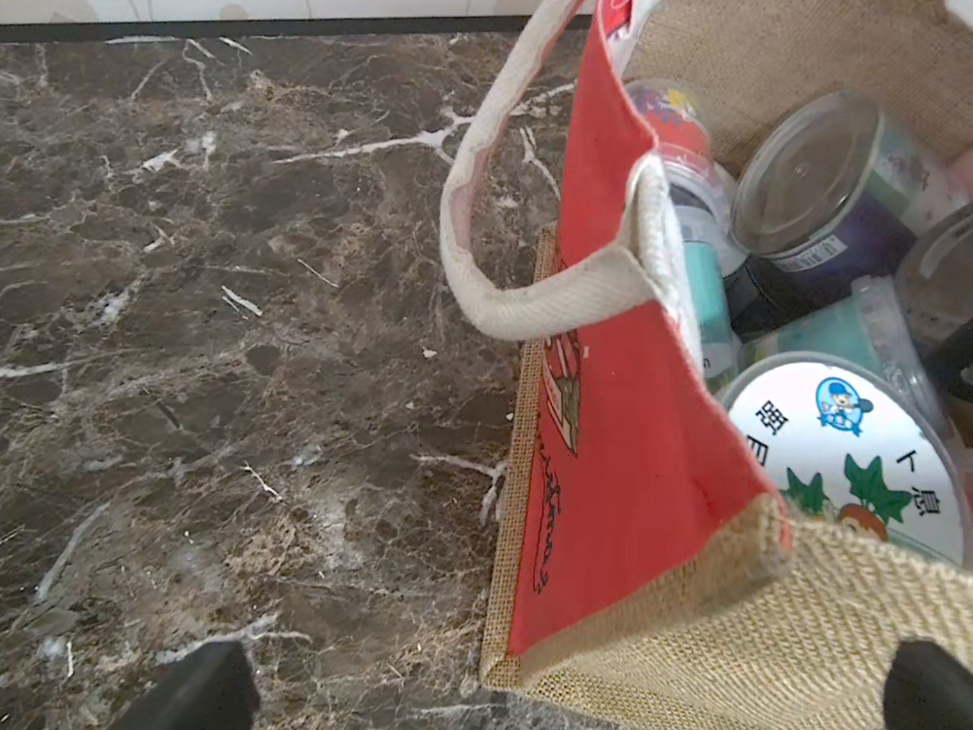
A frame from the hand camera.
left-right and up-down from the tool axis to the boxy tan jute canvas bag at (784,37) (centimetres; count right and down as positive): [10, -6]
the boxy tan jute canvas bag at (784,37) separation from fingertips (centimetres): 27
